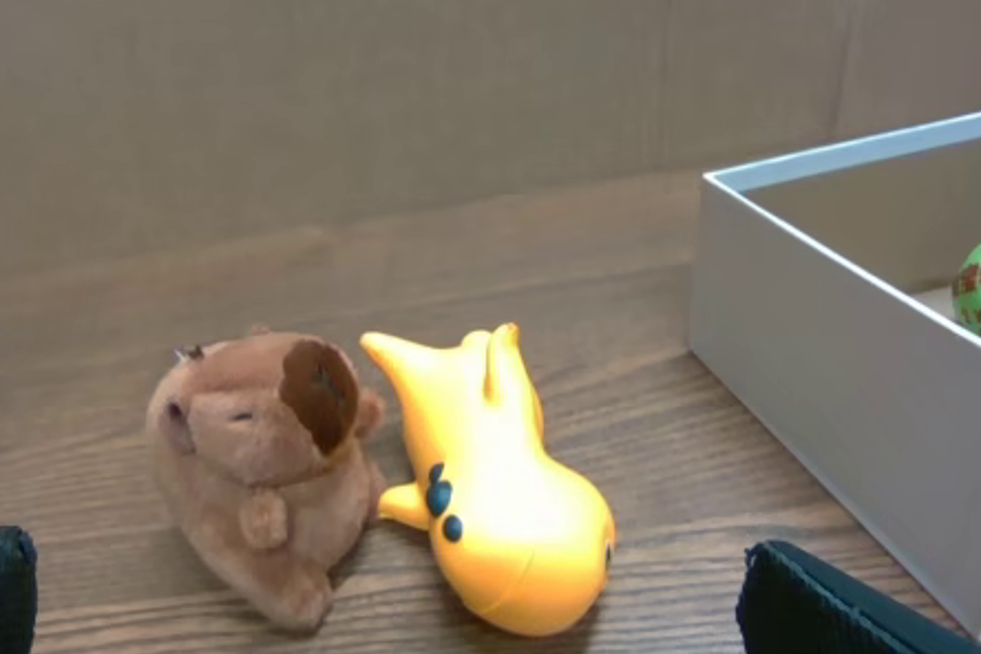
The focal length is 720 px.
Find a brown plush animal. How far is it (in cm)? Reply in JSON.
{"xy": [266, 462], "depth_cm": 24.7}
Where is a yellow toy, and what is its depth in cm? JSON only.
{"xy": [493, 491], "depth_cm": 24.3}
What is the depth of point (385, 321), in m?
0.465
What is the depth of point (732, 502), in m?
0.299
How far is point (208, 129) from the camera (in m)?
0.569
